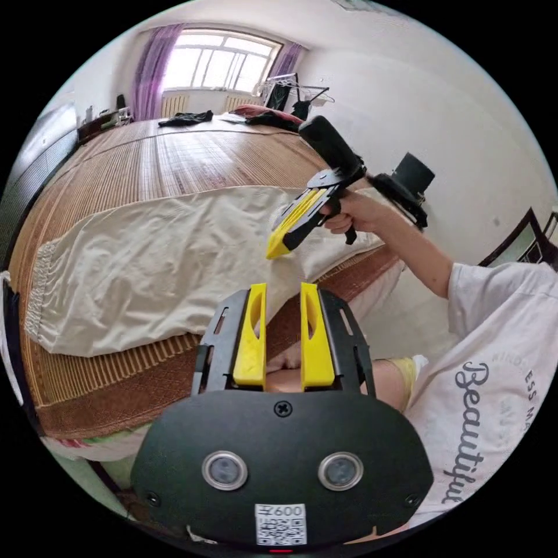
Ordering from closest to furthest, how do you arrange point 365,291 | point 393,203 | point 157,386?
point 157,386 < point 365,291 < point 393,203

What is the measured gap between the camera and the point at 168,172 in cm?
42.1

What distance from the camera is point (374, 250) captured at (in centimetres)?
52.5

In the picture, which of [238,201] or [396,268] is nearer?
[238,201]

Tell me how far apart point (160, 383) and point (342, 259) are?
1.572ft

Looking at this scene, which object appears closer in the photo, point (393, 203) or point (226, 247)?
point (226, 247)

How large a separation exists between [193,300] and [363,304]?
41.9 centimetres

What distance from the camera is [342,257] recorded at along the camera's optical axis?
17.07 inches

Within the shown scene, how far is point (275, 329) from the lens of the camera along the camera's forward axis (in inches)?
11.14

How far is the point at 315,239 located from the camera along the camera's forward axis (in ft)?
1.406

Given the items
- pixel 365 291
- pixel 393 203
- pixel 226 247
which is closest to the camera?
pixel 226 247

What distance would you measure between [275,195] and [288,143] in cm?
85.2

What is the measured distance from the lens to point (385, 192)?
99.8 centimetres

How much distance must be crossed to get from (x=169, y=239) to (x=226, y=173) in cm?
37.7

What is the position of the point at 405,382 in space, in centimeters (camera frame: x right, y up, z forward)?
(35.2, -27.8, 34.0)

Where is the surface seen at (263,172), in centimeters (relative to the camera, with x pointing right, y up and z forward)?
(-7.8, 45.3, 57.7)

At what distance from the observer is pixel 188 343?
0.735 feet

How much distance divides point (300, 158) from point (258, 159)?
0.325 m

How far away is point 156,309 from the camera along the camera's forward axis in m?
0.219

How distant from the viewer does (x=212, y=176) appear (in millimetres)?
470

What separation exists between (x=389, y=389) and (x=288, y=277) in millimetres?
379

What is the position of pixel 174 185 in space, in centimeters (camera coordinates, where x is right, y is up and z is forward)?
(-34.0, 31.1, 39.6)

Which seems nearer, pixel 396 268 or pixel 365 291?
pixel 365 291
